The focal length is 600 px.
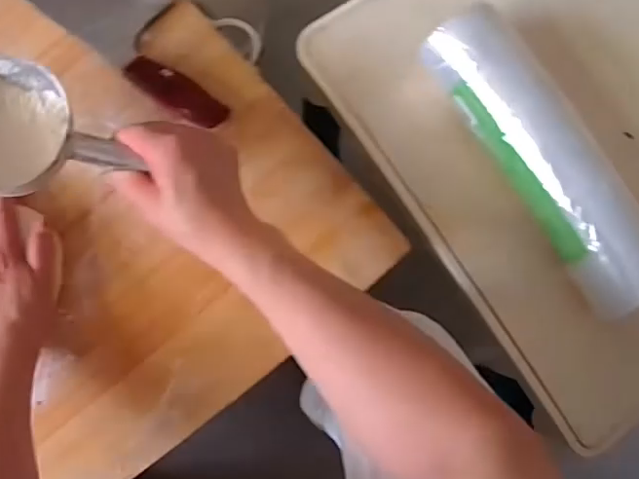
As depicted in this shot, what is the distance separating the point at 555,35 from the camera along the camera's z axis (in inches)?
22.61

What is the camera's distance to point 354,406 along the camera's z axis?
374mm

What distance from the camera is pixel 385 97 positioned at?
549mm

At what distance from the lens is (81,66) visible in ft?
1.692

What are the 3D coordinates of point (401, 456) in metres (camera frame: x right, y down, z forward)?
(0.052, 0.136, 0.356)

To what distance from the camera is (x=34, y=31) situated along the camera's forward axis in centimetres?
52.4

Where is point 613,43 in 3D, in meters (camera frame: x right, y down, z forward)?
(0.324, -0.205, 0.572)

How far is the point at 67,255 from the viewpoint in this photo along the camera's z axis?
1.612 feet

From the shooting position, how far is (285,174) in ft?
1.639

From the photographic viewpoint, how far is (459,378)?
0.359m

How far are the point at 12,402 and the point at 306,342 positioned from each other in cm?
23.0

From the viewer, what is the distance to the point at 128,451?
1.547 ft

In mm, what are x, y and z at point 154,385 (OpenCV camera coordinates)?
(-137, 125, 481)
